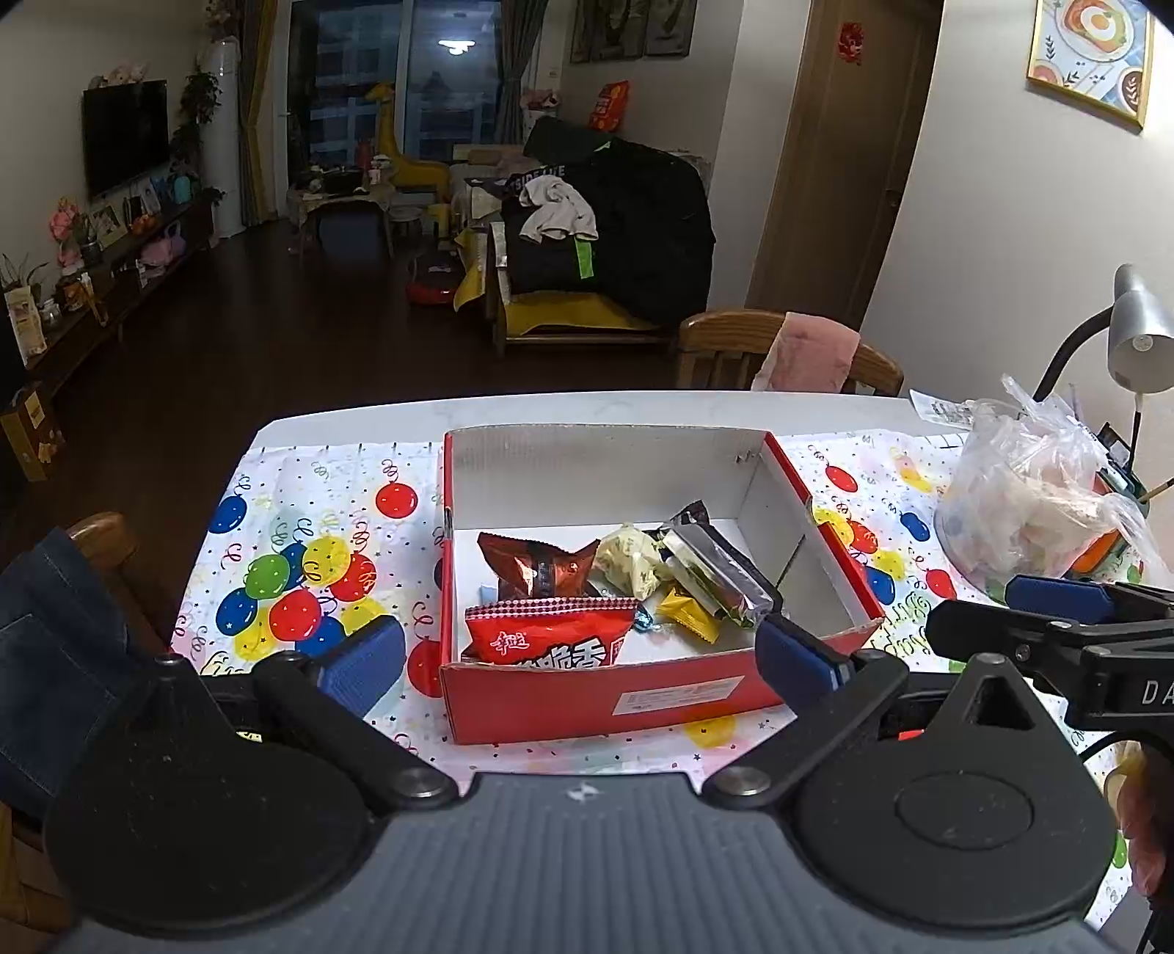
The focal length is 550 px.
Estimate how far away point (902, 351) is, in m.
1.160
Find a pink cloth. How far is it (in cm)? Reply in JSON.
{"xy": [800, 360], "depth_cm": 93.3}
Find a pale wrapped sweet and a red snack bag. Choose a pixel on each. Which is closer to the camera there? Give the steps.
Pale wrapped sweet: at (628, 562), depth ≈ 41.8 cm
Red snack bag: at (551, 635), depth ≈ 31.6 cm
Compare the depths: 31.6 < 41.8
Answer: red snack bag
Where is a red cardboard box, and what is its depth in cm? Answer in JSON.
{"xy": [661, 698], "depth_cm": 31.9}
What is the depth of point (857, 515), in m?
0.563
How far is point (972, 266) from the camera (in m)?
0.901
